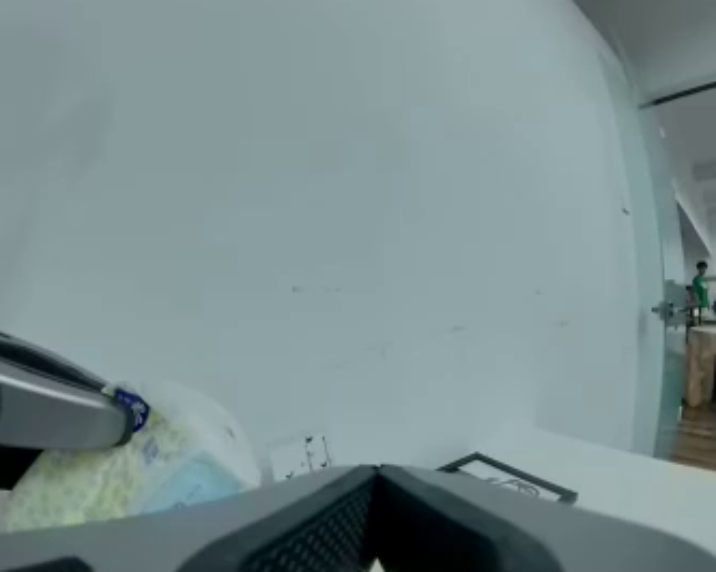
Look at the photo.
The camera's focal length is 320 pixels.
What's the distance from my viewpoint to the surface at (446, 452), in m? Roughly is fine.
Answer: around 0.51 meters
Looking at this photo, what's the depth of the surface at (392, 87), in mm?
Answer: around 509 millimeters
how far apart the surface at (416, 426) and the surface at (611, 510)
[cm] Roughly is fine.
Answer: around 32 centimeters
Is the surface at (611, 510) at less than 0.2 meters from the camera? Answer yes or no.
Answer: no
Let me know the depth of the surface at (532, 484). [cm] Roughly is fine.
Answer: around 40 centimeters
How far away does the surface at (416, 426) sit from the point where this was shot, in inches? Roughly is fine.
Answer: around 19 inches
